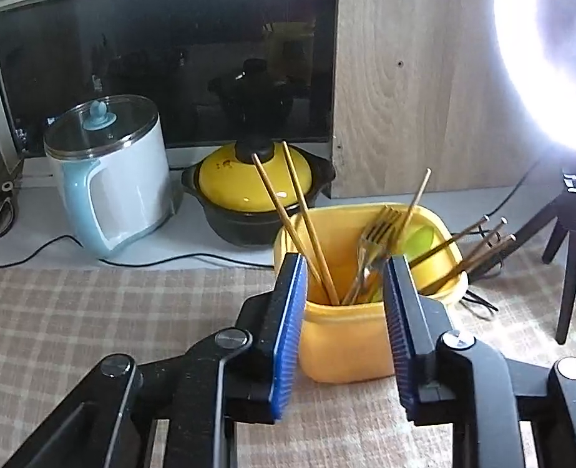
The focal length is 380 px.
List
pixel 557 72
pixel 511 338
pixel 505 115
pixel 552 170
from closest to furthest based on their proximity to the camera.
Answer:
1. pixel 557 72
2. pixel 511 338
3. pixel 505 115
4. pixel 552 170

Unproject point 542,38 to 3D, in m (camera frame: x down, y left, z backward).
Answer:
(-0.160, -0.214, -0.243)

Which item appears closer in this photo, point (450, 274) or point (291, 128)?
point (450, 274)

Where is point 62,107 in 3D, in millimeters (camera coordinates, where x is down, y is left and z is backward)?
(-203, 412, -576)

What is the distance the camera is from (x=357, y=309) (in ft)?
0.846

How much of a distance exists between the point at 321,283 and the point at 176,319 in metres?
0.176

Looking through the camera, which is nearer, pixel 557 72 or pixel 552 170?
pixel 557 72

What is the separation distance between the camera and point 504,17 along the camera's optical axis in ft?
0.801

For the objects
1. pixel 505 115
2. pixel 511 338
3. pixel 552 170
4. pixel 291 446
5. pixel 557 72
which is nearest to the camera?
pixel 557 72

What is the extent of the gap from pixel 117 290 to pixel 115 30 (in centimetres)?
38.6

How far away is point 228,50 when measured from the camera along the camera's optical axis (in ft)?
1.784

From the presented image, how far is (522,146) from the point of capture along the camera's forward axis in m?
0.554

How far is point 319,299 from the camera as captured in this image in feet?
1.184

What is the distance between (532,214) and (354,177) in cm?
30.3

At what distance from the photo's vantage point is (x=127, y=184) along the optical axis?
449 mm

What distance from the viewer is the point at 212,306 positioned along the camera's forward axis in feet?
1.420

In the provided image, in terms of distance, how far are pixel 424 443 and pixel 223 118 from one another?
55.3 cm

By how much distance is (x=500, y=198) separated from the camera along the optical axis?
0.575 metres

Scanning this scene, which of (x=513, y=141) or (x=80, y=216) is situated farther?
(x=513, y=141)

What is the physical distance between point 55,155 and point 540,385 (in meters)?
0.495

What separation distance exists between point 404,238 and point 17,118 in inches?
27.52

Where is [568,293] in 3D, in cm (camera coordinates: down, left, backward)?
(7.9, -30.0, -33.8)

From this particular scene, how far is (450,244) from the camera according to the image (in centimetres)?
30.3
